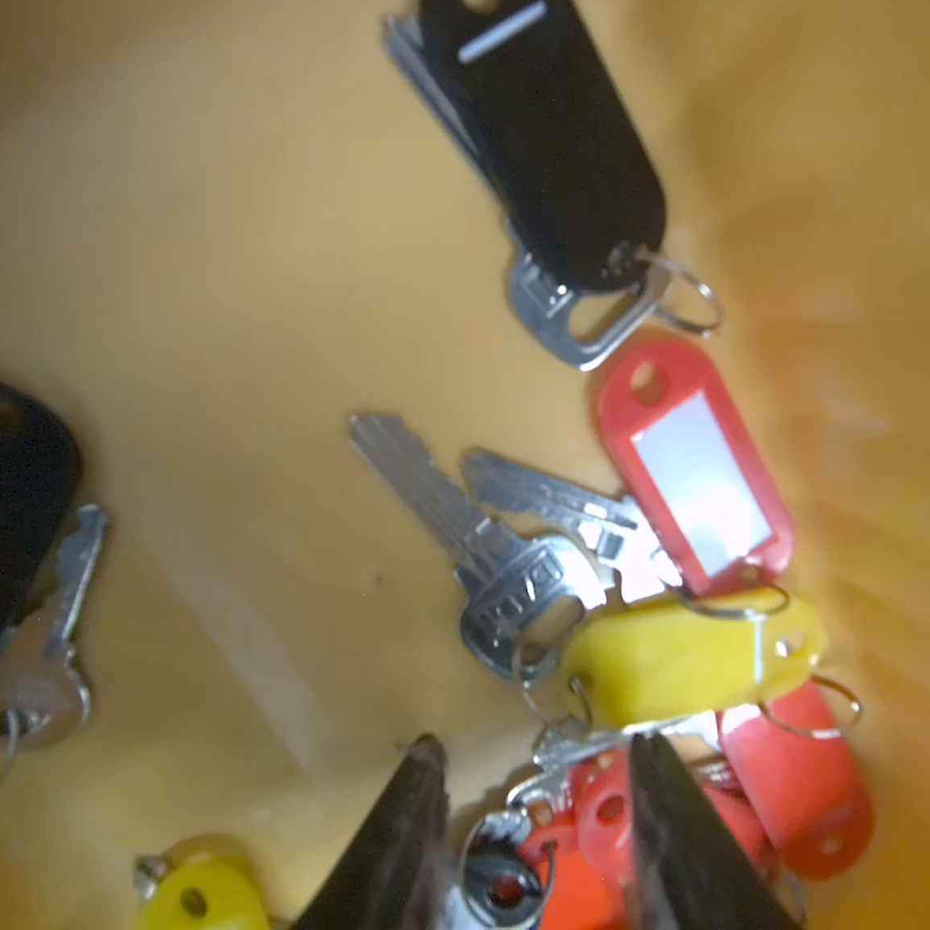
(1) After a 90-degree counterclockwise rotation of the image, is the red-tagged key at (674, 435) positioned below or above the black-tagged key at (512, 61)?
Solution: above
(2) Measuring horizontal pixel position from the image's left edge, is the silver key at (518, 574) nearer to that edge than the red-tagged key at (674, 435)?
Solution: yes
